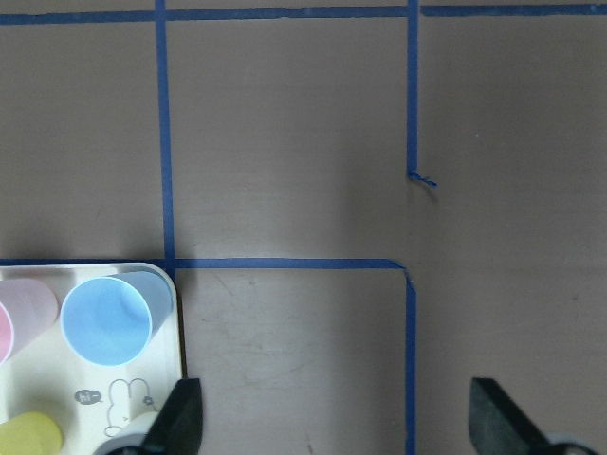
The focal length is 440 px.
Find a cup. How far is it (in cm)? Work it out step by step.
Location: (112, 315)
Edges: (110, 276), (124, 363)
Size in pixels = √((124 − 110)² + (363 − 276)²) = 88 px
Physical size ≈ 8.1 cm
Depth = focal length × physical size / size in pixels = 440 × 8.1 / 88 = 40.5 cm
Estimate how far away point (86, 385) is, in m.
0.454
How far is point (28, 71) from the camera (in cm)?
42.8
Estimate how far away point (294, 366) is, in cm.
44.6
